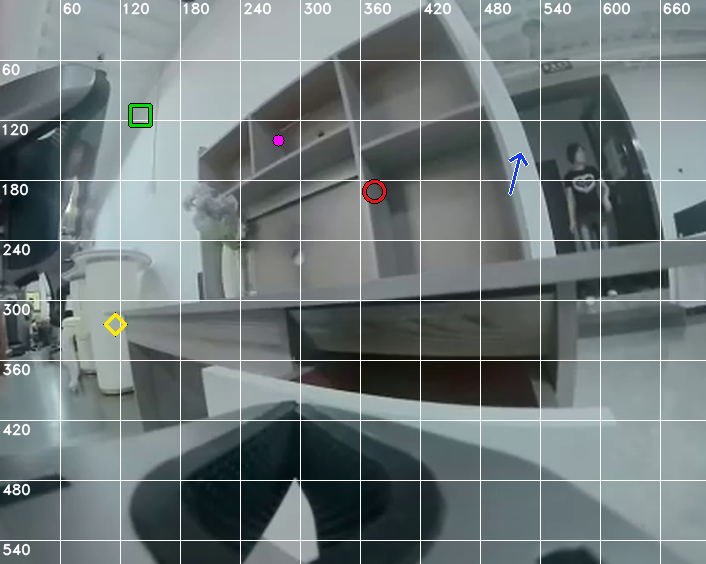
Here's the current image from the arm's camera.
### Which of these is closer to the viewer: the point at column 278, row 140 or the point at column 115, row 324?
the point at column 278, row 140

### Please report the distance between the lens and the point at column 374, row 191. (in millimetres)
530 millimetres

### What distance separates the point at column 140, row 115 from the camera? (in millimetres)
1728 millimetres

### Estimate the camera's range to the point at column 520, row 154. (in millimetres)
420 millimetres

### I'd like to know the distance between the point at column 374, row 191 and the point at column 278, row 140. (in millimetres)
433 millimetres

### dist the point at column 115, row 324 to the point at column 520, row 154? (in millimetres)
1668 millimetres

